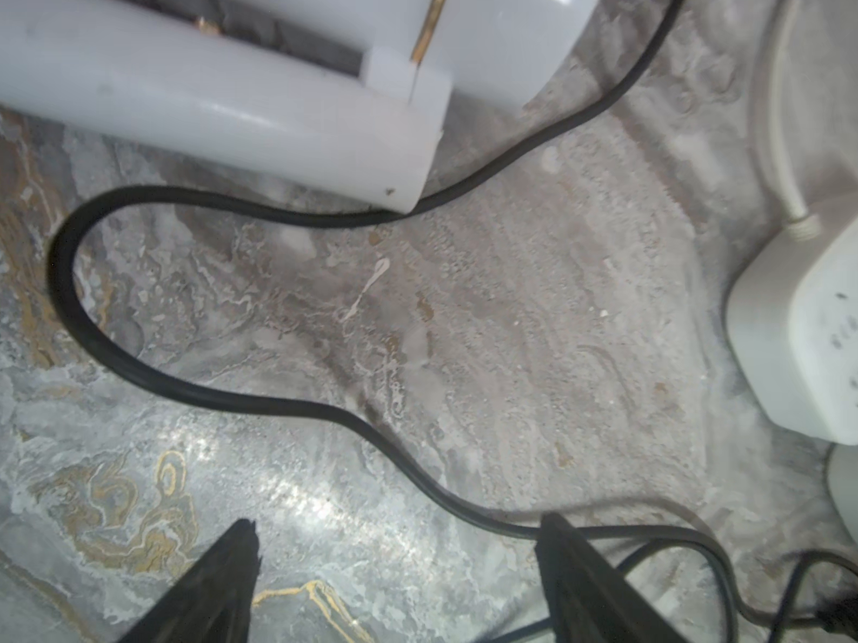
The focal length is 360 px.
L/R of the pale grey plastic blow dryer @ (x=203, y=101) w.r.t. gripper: left
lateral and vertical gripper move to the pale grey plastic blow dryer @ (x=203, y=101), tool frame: left by 2.0 in and up by 3.7 in
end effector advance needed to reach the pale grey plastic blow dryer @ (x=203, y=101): 1.9 in
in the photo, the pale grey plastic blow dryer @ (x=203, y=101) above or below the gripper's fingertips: above
